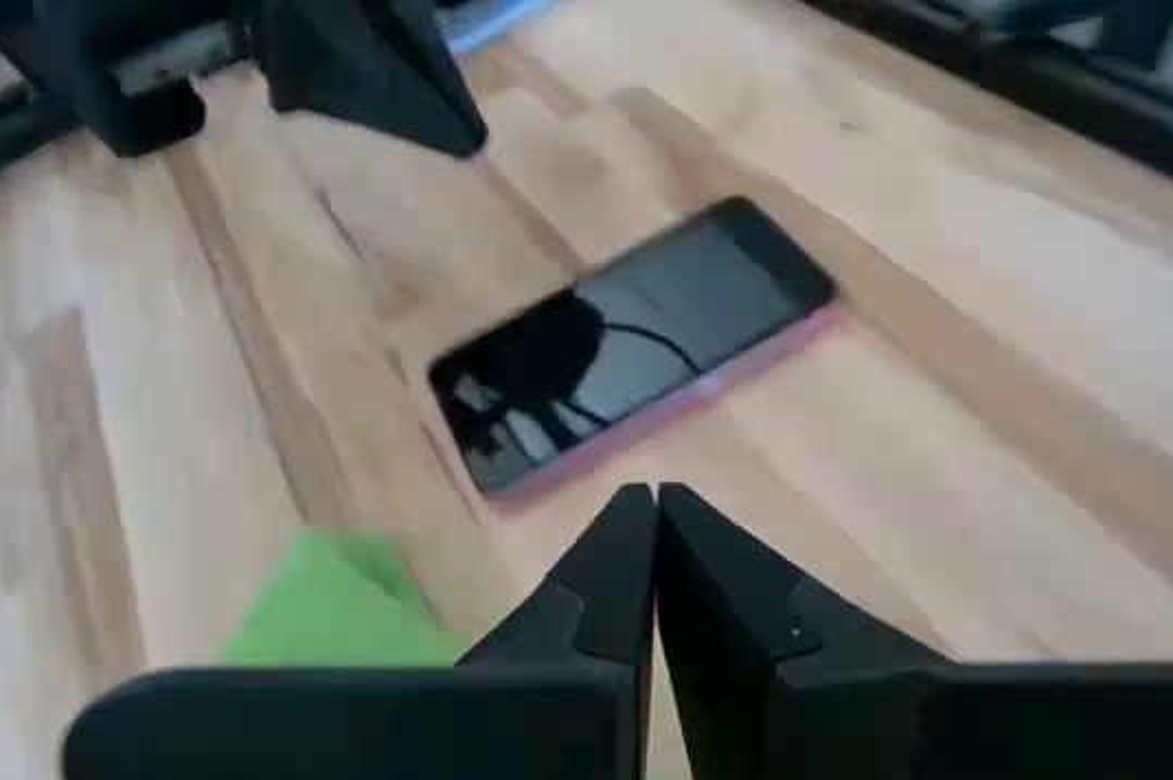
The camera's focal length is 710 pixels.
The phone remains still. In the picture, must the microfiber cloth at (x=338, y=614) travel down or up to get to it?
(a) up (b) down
a
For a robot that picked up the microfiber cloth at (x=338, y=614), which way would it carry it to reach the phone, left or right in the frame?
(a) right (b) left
a
